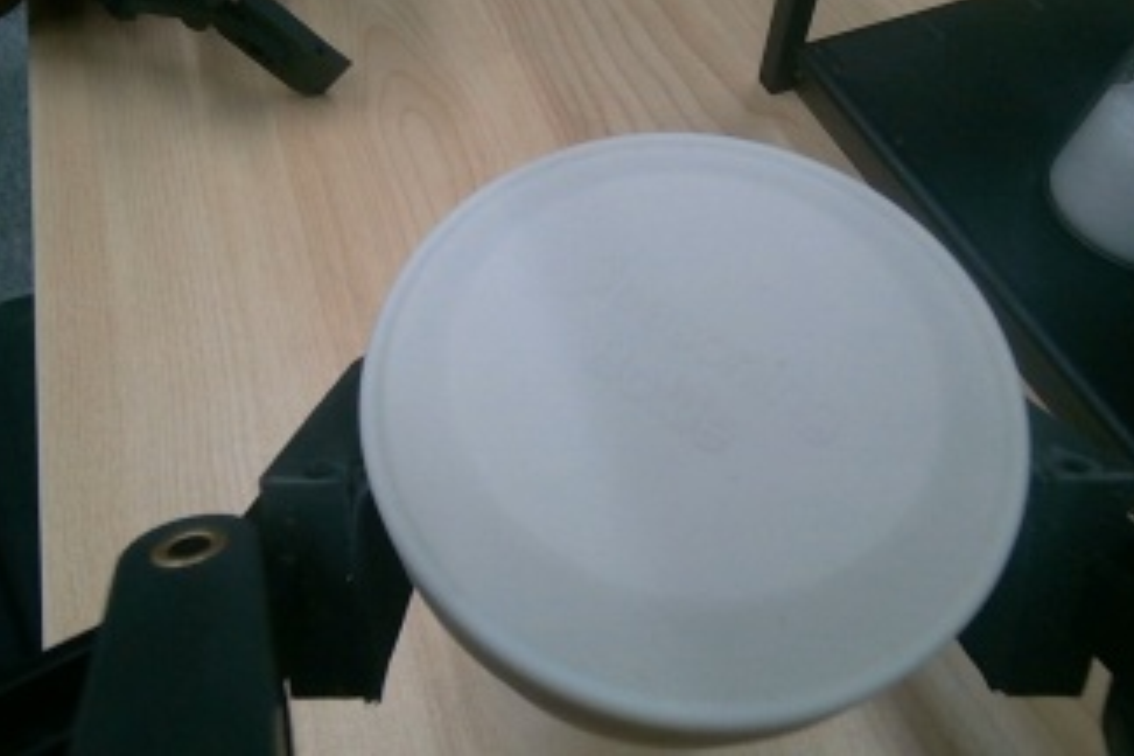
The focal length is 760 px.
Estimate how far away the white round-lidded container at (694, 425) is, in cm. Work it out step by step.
Actual size ≈ 6.0 cm
Opposite edges: (400, 559), (986, 308)
Size in pixels = √((986 − 400)² + (559 − 308)²) = 637 px
Depth = focal length × actual size / size in pixels = 760 × 6.0 / 637 = 7.2 cm
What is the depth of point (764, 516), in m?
0.066
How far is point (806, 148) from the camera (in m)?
0.275
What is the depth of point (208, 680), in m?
0.052
